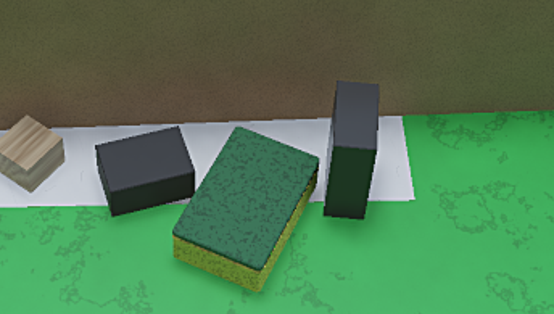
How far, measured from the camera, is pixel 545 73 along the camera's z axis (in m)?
1.002

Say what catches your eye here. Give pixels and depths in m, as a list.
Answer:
- box (145, 171): 0.939 m
- sponge (245, 208): 0.921 m

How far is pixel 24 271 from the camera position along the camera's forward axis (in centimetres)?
92.1

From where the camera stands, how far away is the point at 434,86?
1.003 m

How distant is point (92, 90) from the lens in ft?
3.180

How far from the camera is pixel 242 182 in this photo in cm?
93.5

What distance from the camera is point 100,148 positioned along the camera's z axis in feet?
3.116
